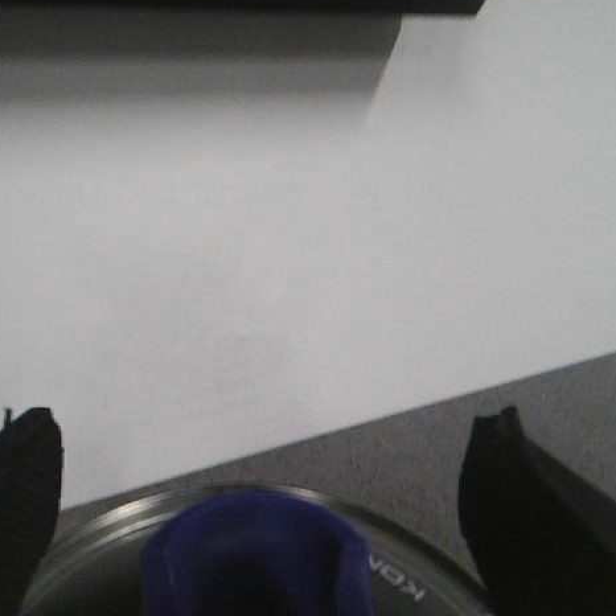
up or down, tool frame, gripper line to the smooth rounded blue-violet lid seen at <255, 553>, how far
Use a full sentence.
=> On the wrist cam picture, the smooth rounded blue-violet lid seen at <255, 553> is away from where the fingers aim, vertically, by 5.3 centimeters down.
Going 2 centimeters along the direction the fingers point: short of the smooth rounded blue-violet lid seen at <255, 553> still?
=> Yes.
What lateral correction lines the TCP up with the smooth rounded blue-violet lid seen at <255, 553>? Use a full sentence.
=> The left/right displacement of the smooth rounded blue-violet lid seen at <255, 553> relative to the tool tip is 0.2 centimeters to the left.
